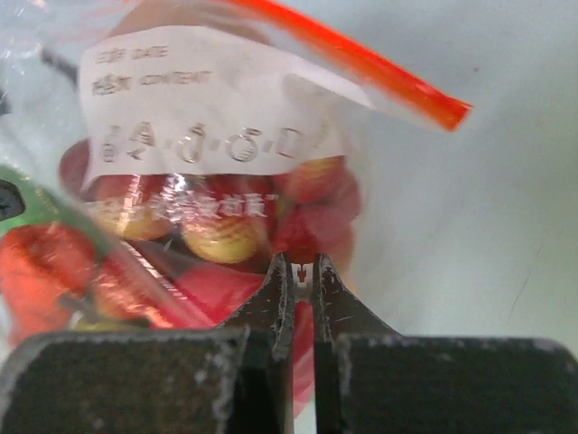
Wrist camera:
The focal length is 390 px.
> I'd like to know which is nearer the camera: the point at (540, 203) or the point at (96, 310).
The point at (96, 310).
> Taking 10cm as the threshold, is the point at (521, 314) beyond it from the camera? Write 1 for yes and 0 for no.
1
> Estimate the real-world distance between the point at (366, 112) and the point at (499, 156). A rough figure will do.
About 11cm.
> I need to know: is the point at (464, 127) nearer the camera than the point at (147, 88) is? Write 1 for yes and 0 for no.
0
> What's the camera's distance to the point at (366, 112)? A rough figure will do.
About 32cm.
